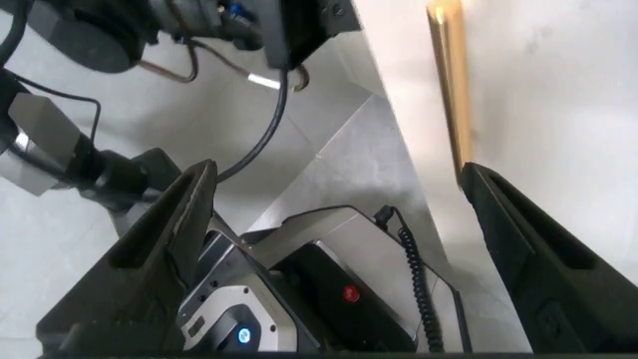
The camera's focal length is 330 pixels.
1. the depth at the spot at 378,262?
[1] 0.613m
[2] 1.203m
1
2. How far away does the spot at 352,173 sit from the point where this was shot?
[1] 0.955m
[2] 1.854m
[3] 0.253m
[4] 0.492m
1
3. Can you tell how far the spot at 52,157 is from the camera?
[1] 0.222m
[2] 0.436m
2
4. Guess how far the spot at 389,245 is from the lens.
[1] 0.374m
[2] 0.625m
2
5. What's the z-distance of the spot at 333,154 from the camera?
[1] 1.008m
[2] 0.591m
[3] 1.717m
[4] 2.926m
1
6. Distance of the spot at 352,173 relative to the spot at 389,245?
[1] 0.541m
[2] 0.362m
2
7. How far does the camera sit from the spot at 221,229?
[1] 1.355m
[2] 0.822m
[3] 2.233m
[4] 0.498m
4
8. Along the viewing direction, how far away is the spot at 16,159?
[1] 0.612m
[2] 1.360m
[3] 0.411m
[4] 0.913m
3
